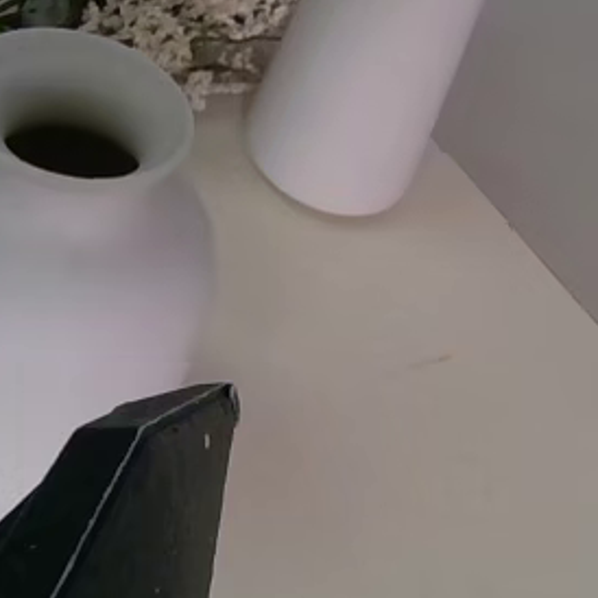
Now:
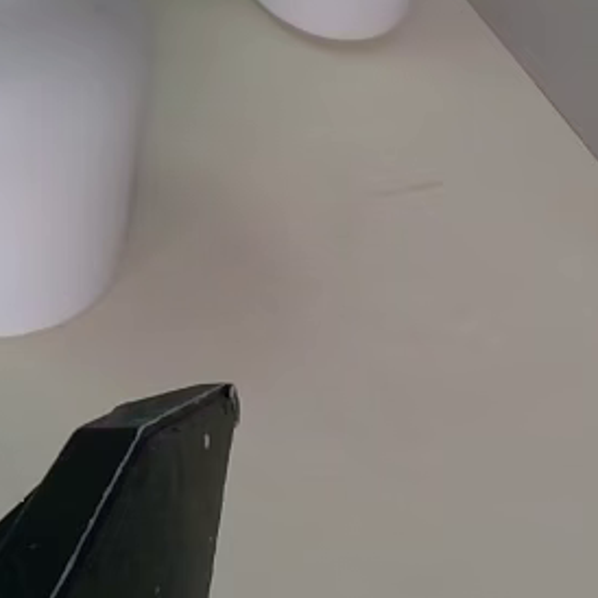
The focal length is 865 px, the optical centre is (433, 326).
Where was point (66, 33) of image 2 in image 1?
[156, 267]
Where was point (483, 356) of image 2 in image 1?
[502, 529]
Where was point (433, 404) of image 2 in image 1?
[460, 584]
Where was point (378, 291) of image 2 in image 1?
[398, 467]
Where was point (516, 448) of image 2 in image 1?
out of view
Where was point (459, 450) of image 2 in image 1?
out of view
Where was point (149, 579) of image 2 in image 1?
on the gripper
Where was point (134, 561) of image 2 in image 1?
on the gripper
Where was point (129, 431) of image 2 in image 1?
on the gripper
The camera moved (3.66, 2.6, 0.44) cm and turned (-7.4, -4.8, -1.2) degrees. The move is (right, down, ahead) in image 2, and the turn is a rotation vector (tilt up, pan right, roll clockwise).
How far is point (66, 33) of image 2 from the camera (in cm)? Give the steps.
Match in image 1: (156, 267)
Lens distortion: small
Corrected for the turn = (156, 267) rotated by (7.4, 4.8, 1.2) degrees = (232, 151)
Disparity in x = 232 - 66 = 166 px
Pixels from centre = 232 - 433 = -201 px
Depth = (focal length × move right - pixels from centre × move ahead) / disparity = (865 × 3.66 - (-201) × 0.44) / 166 = (3165.9 - (-88.44)) / 166 = 3254.34 / 166 = 19.6 cm
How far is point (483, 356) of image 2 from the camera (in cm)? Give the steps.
Match in image 1: (502, 529)
Lens distortion: small
Corrected for the turn = (502, 529) rotated by (7.4, 4.8, 1.2) degrees = (570, 417)
Disparity in x = 570 - 483 = 87 px
Pixels from centre = 570 - 433 = 137 px
Depth = (focal length × move right - pixels from centre × move ahead) / disparity = (865 × 3.66 - 137 × 0.44) / 87 = (3165.9 - 60.28) / 87 = 3105.62 / 87 = 35.7 cm
